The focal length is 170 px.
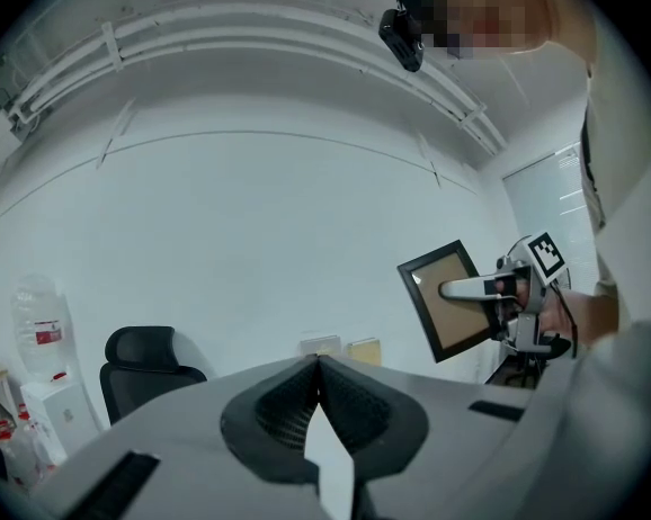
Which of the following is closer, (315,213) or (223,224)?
(223,224)

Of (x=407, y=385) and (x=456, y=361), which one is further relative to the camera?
(x=456, y=361)

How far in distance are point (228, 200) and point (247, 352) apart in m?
0.680

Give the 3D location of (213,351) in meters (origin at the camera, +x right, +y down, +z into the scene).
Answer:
(-0.454, 0.373, 0.556)

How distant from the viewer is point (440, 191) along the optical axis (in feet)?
4.131

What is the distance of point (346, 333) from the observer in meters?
0.752

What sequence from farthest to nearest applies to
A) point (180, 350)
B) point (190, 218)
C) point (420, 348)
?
1. point (420, 348)
2. point (190, 218)
3. point (180, 350)

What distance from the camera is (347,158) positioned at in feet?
3.210

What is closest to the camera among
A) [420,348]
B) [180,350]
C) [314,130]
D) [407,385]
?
[407,385]

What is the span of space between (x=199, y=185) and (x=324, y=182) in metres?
0.637

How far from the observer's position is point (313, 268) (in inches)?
30.23

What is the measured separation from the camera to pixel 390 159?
3.669 ft

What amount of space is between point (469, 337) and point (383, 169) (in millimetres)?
1145

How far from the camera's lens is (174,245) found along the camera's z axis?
58.1 cm

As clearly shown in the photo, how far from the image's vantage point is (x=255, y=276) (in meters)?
0.678

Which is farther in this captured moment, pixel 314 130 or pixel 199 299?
pixel 314 130

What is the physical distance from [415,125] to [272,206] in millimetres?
1799

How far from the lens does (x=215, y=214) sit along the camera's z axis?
0.669 metres

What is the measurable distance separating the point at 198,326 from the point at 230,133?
40.27 inches

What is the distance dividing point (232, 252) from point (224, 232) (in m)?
0.101

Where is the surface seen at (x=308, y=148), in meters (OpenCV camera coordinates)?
(-0.096, -0.661, 0.899)

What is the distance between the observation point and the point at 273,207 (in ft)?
2.501

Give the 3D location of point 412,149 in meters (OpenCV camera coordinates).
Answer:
(0.782, -0.989, 1.290)
